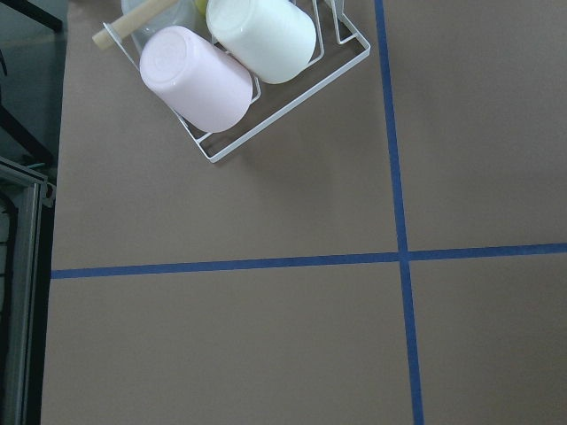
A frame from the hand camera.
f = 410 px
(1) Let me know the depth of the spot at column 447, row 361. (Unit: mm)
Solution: 400 millimetres
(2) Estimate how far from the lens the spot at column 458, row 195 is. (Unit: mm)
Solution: 428 millimetres
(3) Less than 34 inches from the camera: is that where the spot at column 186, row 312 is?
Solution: yes
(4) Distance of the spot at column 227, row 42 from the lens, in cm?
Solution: 33.0 centimetres
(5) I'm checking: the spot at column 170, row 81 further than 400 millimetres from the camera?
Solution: no
